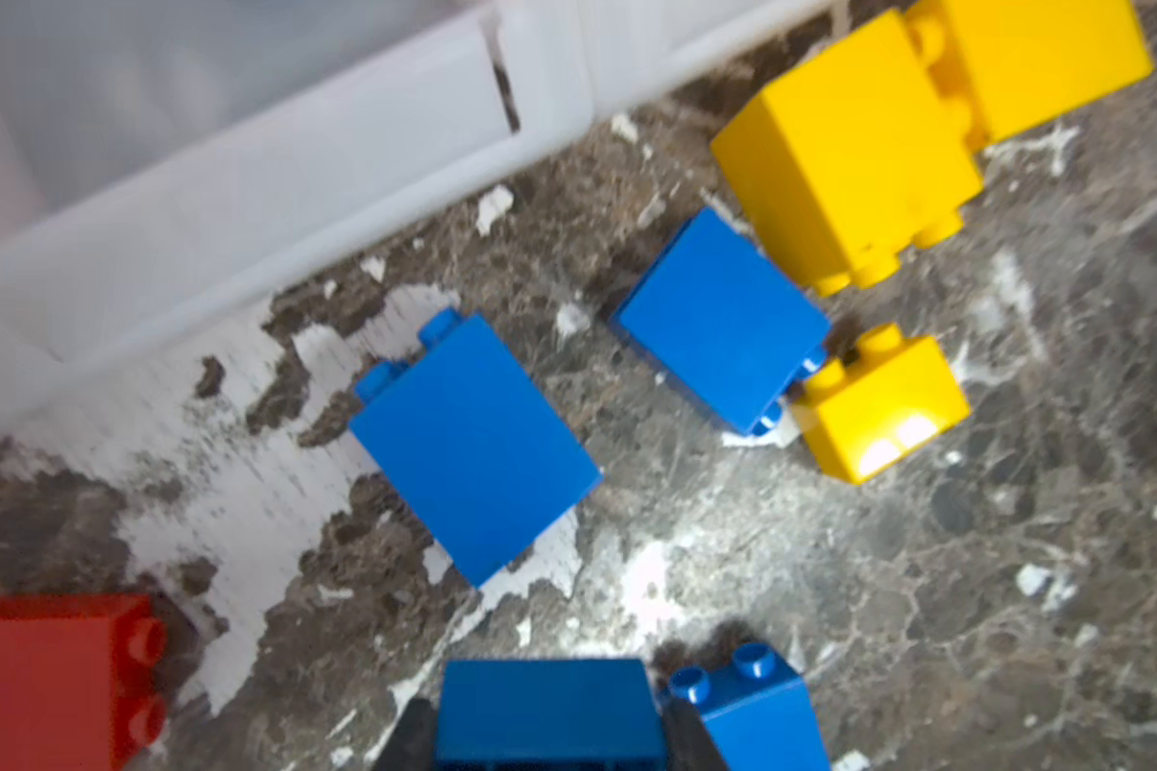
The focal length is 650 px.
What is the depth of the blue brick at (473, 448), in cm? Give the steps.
Actual size ≈ 3.8 cm
Opposite edges: (409, 366), (541, 533)
Size in pixels = √((541 − 409)² + (533 − 366)²) = 213 px
Depth = focal length × actual size / size in pixels = 650 × 3.8 / 213 = 11.6 cm
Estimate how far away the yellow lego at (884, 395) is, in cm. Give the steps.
Actual size ≈ 3.5 cm
Opposite edges: (808, 442), (944, 358)
Size in pixels = √((944 − 808)² + (442 − 358)²) = 160 px
Depth = focal length × actual size / size in pixels = 650 × 3.5 / 160 = 14.2 cm
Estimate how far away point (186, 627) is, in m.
0.149
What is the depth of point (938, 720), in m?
0.163
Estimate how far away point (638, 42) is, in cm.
11.6
